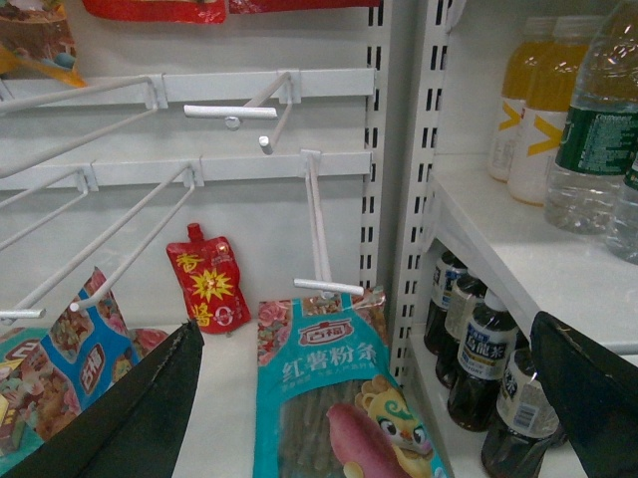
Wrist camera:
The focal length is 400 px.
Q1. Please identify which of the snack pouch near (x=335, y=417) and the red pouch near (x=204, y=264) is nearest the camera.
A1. The snack pouch

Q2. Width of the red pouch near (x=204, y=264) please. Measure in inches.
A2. 3.5 inches

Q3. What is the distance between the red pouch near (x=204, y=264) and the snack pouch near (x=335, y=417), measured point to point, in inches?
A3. 11.3 inches

